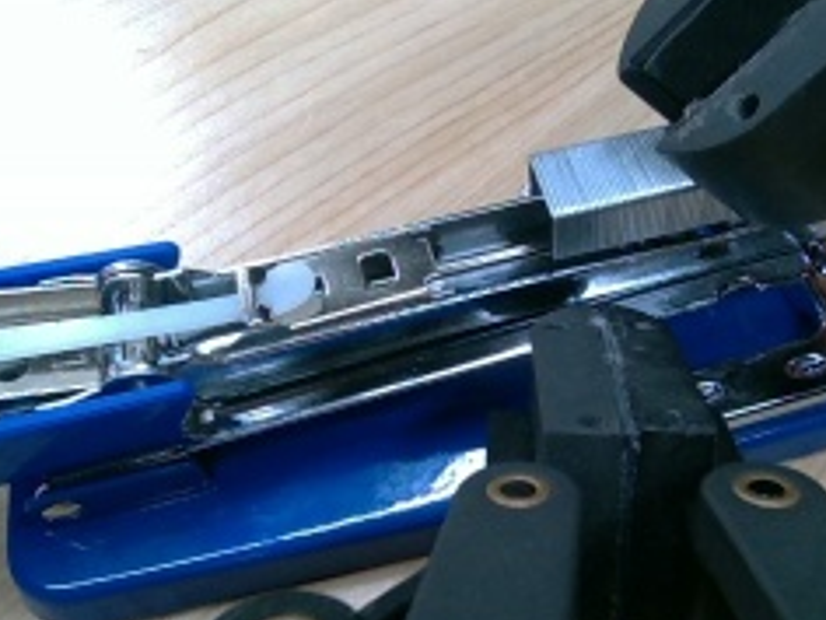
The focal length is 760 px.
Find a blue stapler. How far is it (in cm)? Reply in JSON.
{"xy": [222, 422], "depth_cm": 9.7}
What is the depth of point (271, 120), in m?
0.164
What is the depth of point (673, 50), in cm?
9.5
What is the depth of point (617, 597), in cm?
6.7
